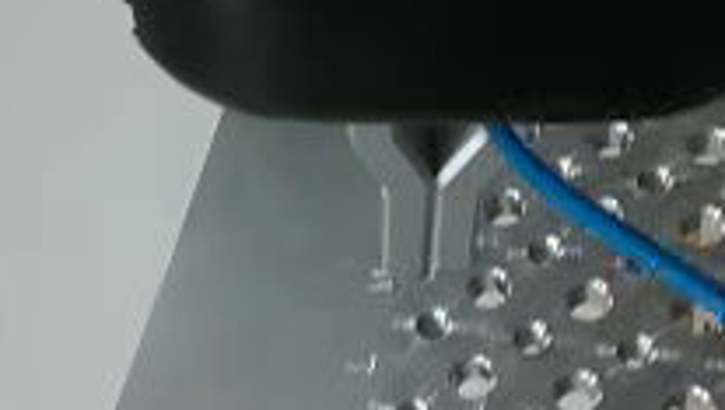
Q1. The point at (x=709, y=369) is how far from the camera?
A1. around 20.2 cm

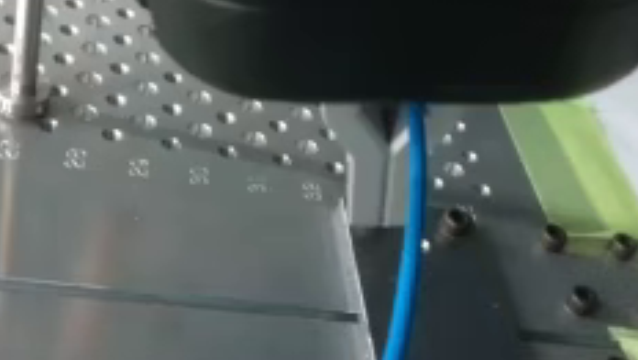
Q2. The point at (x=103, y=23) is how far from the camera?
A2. around 33.4 cm

